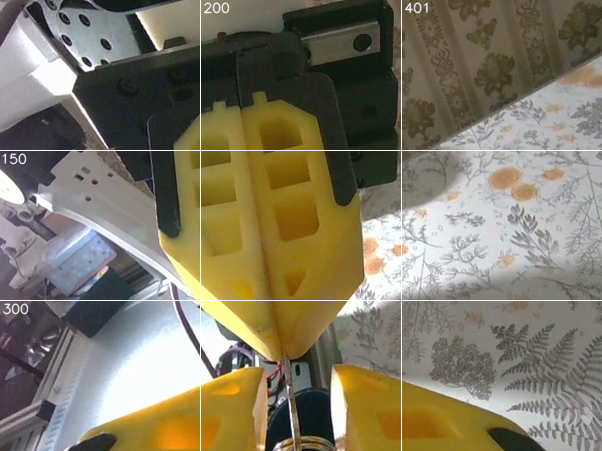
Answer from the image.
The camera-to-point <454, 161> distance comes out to sixty-one centimetres.
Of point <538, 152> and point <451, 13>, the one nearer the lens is point <538, 152>.
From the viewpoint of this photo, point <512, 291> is forty-two centimetres away.
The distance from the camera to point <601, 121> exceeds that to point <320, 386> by eight centimetres.
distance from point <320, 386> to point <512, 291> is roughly twenty-two centimetres
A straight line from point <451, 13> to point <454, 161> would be twenty-three centimetres long.
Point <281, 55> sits twelve centimetres from the camera.
